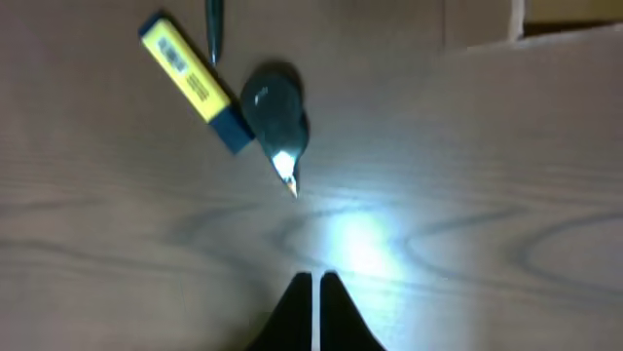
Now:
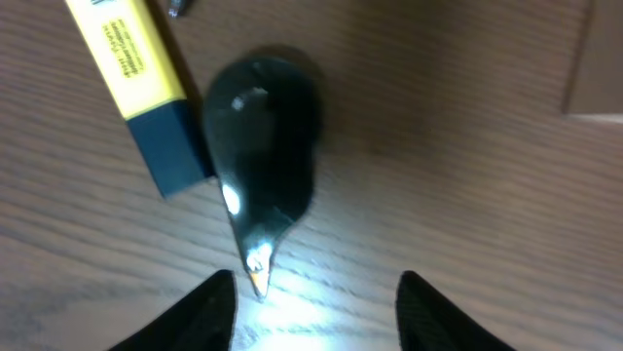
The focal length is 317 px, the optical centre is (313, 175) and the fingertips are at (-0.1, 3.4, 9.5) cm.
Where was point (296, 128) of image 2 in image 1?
[287, 102]
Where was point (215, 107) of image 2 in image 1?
[247, 103]
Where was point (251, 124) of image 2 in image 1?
[265, 107]
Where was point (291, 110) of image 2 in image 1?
[283, 94]
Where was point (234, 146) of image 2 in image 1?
[260, 120]
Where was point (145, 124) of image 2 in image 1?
[217, 121]
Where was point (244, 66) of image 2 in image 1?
[255, 79]
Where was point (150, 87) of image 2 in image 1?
[214, 102]
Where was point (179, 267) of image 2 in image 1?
[254, 192]
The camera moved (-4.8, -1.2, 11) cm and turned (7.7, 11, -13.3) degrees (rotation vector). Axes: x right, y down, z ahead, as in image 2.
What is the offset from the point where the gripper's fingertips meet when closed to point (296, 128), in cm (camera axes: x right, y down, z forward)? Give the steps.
Same point in image 1: (287, 102)
Lens distortion: small
With the camera's turn undone = (287, 102) rotated by (-7.7, -11, 13.3) degrees = (239, 133)
Shift in x = 239 - 296 = -57 px
Pixels from centre = 239 - 313 = -74 px
Depth = (focal length · move right - pixels from centre · move ahead) / shift = (317 · (-4.8) - (-74) · 11) / (-57) = (-1521.6 - (-814)) / (-57) = -707.6 / (-57) = 12.4 cm
Right of the camera = (x - centre x) · depth / focal length = (296 - 313) · 12.4 / 317 = -0.7 cm
Down from the camera = (y - centre y) · depth / focal length = (128 - 175) · 12.4 / 317 = -1.8 cm
From the fingertips = (right, down, depth) - fingertips = (-0.7, -1.8, 12.4) - (-0.1, 3.4, 9.5) = (-0.6, -5.2, 2.9) cm
Would closing now pinch that exact spot? no
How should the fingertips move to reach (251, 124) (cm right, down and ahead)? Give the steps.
Same point in image 1: (265, 107)
Lens distortion: small
With the camera's turn undone = (265, 107) rotated by (-7.7, -11, 13.3) degrees = (215, 132)
Shift in x = 215 - 251 = -36 px
Pixels from centre = 215 - 313 = -98 px
Depth = (focal length · move right - pixels from centre · move ahead) / shift = (317 · (-4.8) - (-98) · 11) / (-36) = (-1521.6 - (-1078)) / (-36) = -443.6 / (-36) = 12.3 cm
Right of the camera = (x - centre x) · depth / focal length = (251 - 313) · 12.3 / 317 = -2.4 cm
Down from the camera = (y - centre y) · depth / focal length = (124 - 175) · 12.3 / 317 = -2.0 cm
From the fingertips = (right, down, depth) - fingertips = (-2.4, -2.0, 12.3) - (-0.1, 3.4, 9.5) = (-2.3, -5.4, 2.8) cm
Would closing now pinch that exact spot? no
